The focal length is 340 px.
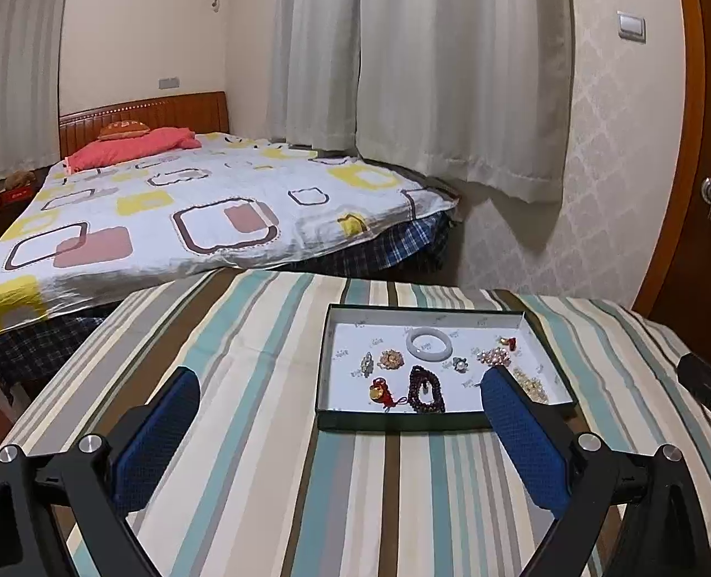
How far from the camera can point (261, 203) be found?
91.0 cm

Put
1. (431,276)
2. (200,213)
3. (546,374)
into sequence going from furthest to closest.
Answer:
(431,276) > (200,213) > (546,374)

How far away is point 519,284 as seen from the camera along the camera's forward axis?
1107mm

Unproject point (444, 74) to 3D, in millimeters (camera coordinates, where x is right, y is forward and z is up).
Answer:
(294, 919, 680)

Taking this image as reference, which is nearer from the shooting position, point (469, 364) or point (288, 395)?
point (288, 395)

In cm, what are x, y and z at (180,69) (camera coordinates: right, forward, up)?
(-137.3, 203.8, 172.0)

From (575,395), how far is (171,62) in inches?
118.60

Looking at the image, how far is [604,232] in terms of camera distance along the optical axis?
816 mm

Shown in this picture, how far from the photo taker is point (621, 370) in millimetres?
445

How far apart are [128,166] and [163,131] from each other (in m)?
0.526

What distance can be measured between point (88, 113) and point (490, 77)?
2546 millimetres

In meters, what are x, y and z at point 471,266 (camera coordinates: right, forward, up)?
(0.438, 1.245, 0.082)

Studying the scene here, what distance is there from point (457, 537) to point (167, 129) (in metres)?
2.479

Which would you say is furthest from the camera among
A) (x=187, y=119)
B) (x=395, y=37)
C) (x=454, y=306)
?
(x=187, y=119)

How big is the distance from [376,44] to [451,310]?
3.585ft

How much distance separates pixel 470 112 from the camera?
38.26 inches

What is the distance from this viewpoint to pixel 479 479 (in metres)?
0.310

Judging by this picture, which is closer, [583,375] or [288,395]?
[288,395]

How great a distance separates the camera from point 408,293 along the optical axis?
62.7 centimetres

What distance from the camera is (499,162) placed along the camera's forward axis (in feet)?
3.139

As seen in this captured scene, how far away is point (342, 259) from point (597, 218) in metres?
0.785

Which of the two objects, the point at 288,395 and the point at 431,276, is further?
the point at 431,276

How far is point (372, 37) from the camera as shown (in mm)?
1050
